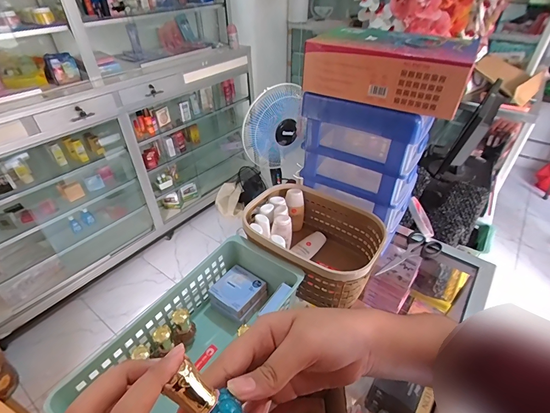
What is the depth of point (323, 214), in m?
0.47
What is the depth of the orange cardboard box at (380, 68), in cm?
44.7
